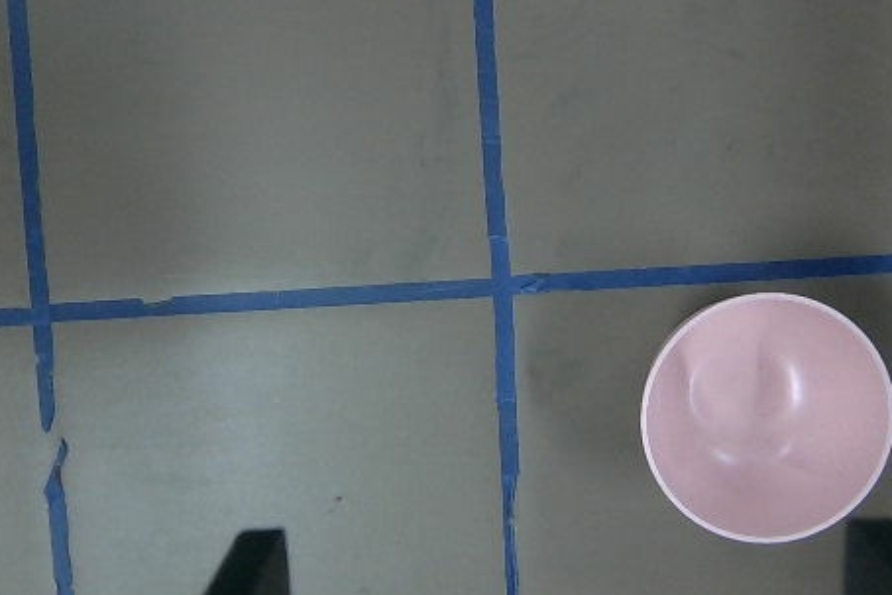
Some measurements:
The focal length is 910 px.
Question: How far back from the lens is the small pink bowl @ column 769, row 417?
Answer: 477 mm

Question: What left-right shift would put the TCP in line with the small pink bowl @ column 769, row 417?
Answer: right: 130 mm

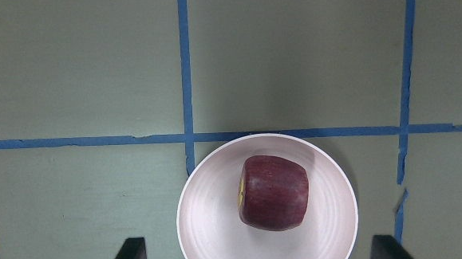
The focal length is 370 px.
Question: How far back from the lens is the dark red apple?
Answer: 348 mm

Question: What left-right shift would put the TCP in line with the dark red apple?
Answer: right: 25 mm

